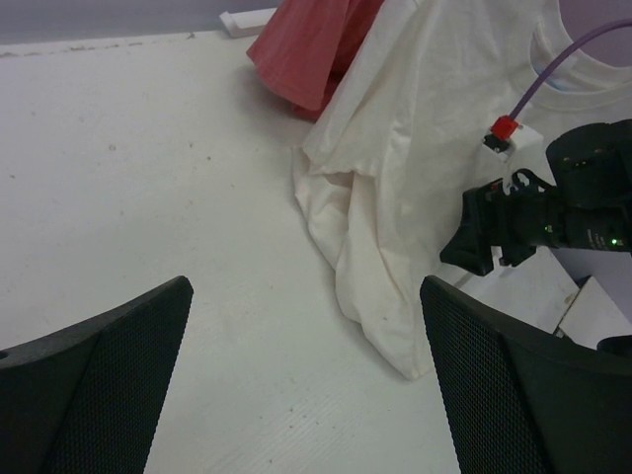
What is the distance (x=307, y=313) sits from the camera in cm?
45.7

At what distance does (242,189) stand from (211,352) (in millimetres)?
207

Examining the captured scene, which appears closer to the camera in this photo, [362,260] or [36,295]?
[36,295]

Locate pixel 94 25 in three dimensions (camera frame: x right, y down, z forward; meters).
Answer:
(-0.297, -0.280, 0.496)

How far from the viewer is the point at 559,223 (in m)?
0.377

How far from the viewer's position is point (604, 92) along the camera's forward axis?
0.463m

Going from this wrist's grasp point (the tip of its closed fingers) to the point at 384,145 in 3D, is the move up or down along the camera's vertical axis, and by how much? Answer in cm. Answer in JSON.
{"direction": "up", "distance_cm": 13.5}

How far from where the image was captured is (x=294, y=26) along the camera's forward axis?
462 mm

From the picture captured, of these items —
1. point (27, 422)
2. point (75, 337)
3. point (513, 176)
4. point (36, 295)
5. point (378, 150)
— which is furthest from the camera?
point (378, 150)

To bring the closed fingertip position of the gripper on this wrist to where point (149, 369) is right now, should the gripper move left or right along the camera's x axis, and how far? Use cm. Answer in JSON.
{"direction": "left", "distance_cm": 4.4}

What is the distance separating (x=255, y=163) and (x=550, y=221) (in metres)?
0.358

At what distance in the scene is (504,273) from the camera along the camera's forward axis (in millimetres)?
657

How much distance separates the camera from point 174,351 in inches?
5.34

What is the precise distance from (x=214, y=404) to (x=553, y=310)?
1.985 feet

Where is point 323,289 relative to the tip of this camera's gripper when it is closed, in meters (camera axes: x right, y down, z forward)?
(0.010, 0.038, 0.334)

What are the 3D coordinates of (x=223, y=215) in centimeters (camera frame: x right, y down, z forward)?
(-11.9, -2.9, 46.4)

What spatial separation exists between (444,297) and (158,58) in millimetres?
548

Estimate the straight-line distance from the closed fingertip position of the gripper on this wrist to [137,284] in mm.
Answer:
297

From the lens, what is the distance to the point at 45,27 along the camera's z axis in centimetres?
46.4

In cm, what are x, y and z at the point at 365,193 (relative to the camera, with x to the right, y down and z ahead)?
(5.5, -5.9, 48.5)

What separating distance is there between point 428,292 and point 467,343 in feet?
0.125

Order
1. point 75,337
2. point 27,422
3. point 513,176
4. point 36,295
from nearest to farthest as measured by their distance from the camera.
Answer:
point 27,422 < point 75,337 < point 36,295 < point 513,176

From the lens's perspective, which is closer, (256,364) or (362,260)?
(256,364)

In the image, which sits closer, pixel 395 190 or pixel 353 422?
pixel 353 422

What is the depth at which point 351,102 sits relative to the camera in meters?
0.439

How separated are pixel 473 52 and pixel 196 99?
0.354 metres

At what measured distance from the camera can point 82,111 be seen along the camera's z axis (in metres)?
0.439
